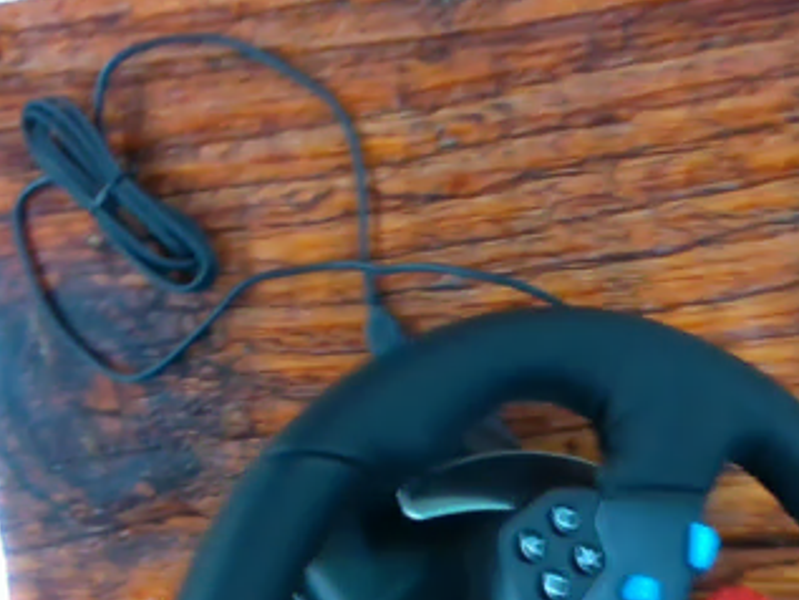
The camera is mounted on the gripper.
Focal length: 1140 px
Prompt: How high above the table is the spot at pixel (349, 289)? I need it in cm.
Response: 0.0 centimetres

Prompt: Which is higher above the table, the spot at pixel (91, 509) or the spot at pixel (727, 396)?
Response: The spot at pixel (727, 396)

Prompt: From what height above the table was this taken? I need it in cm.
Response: 49.1 centimetres

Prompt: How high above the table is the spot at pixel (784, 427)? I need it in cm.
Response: 9.9 centimetres

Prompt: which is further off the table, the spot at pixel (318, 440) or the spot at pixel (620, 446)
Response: The spot at pixel (318, 440)

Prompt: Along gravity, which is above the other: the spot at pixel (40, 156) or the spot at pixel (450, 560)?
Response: The spot at pixel (450, 560)

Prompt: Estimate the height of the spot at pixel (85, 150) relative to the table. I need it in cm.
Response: 1.9 centimetres

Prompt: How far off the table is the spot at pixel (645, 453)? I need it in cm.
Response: 12.6 centimetres

